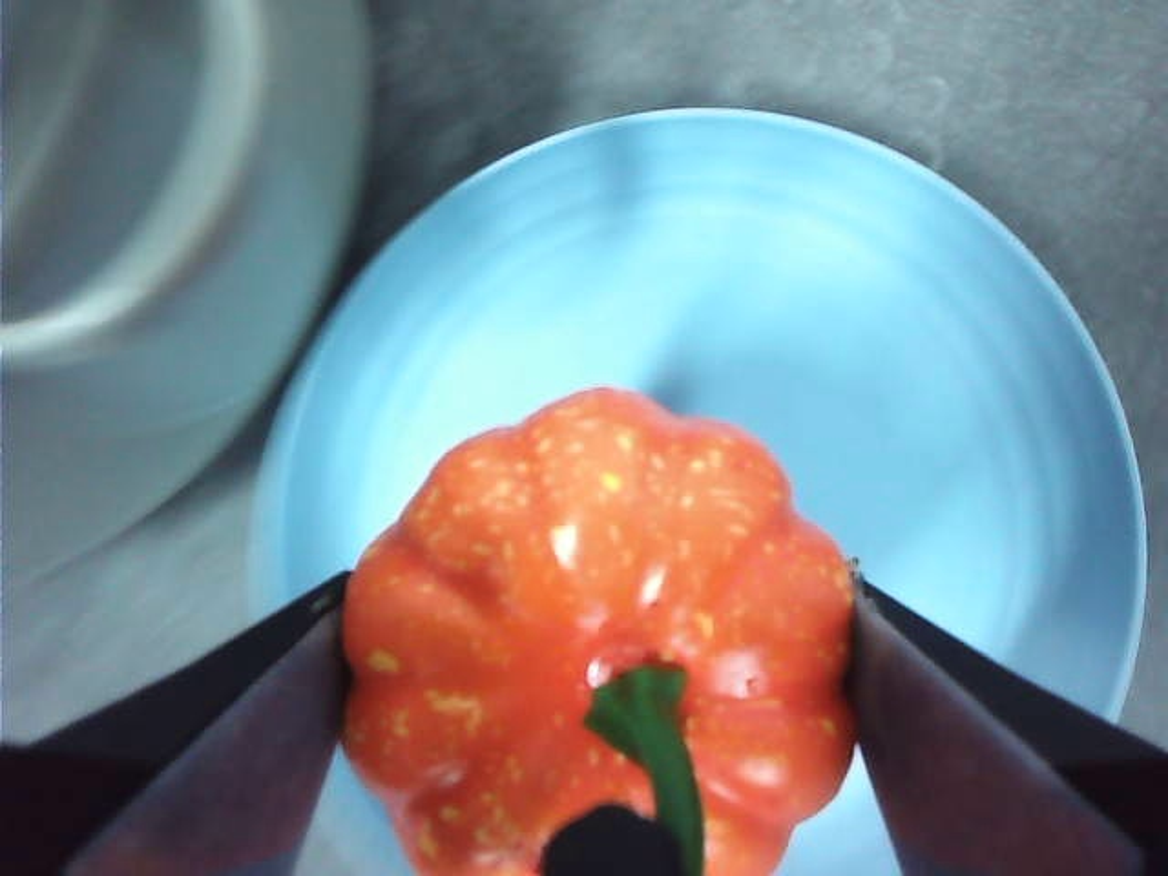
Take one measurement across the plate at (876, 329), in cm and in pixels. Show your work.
Real span ≈ 19.1 cm
Edge pixels: (319, 339), (1131, 438)
Apparent span = √((1131 - 319)² + (438 - 339)²) = 818 px
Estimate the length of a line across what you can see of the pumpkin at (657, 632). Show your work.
Real span ≈ 6.8 cm
Edge pixels: (345, 632), (847, 632)
Apparent span = 847 - 345 = 502 px
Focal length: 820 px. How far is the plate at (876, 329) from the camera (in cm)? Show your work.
Depth = focal length · real span / apparent span = 820 · 19.1 / 818 = 19.1 cm
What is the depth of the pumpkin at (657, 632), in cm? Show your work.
Depth = focal length · real span / apparent span = 820 · 6.8 / 502 = 11.1 cm
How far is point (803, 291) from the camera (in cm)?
21.6
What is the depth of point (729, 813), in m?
0.105
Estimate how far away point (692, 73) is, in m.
0.226
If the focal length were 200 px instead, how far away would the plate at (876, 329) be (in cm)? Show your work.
Depth = focal length · real span / apparent span = 200 · 19.1 / 818 = 4.7 cm
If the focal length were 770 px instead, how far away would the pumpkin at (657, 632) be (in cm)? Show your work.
Depth = focal length · real span / apparent span = 770 · 6.8 / 502 = 10.4 cm
